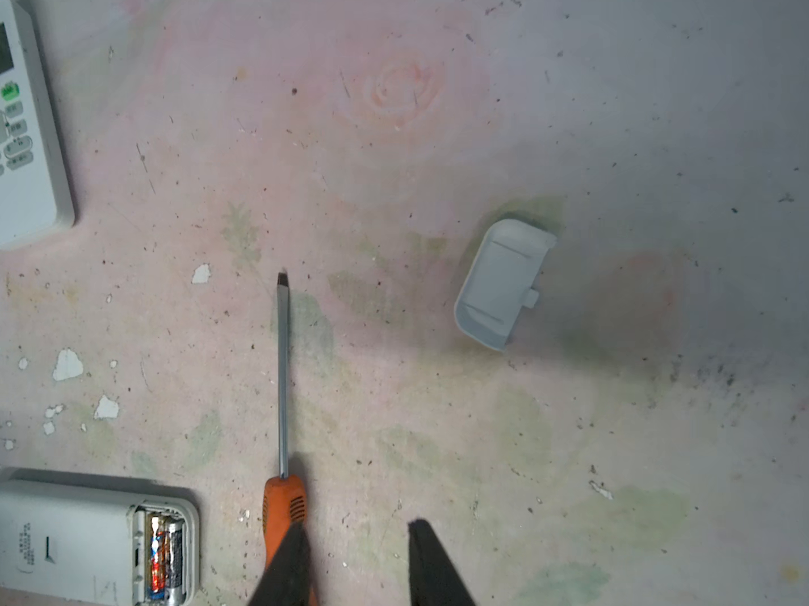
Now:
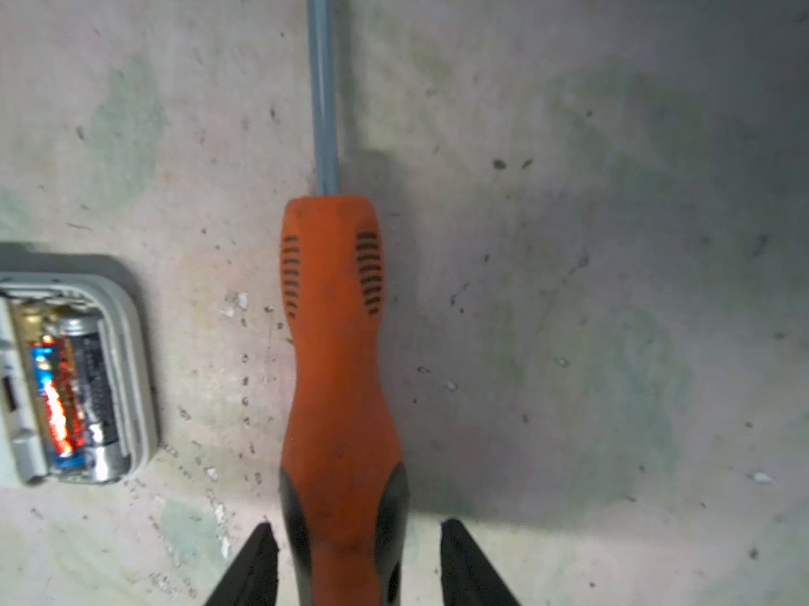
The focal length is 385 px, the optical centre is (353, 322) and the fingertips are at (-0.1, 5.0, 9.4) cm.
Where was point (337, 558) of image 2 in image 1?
out of view
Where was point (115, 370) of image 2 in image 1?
[186, 548]
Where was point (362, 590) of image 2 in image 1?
out of view
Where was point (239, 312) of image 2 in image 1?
[245, 519]
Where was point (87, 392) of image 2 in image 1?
[171, 558]
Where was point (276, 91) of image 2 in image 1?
[267, 426]
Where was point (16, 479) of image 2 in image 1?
[131, 603]
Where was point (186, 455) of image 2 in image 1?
[212, 595]
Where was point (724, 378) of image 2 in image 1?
[474, 570]
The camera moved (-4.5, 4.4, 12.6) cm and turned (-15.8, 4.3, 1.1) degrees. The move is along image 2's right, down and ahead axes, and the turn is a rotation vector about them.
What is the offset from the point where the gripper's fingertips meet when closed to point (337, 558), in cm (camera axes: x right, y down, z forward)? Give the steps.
Match in image 1: out of view, so can't triangulate
Depth by eye ≈ 7.7 cm
Right of the camera ≈ -0.3 cm
Down from the camera ≈ 4.4 cm
Offset = (right, down, depth) - fingertips = (-0.3, 4.4, 7.7) - (-0.1, 5.0, 9.4) = (-0.2, -0.6, -1.7) cm
Between the fingers? maybe
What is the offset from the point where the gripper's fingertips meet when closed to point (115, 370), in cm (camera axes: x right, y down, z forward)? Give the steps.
Match in image 1: (186, 548)
Lens distortion: small, but non-square pixels can throw off triangulation
Depth by eye ≈ 9.8 cm
Right of the camera = (x - centre x) · depth / focal length = (115 - 353) · 9.8 / 385 = -6.1 cm
Down from the camera = (y - centre y) · depth / focal length = (370 - 322) · 9.8 / 385 = 1.2 cm
Offset = (right, down, depth) - fingertips = (-6.1, 1.2, 9.8) - (-0.1, 5.0, 9.4) = (-6.0, -3.8, 0.4) cm
Between the fingers? no
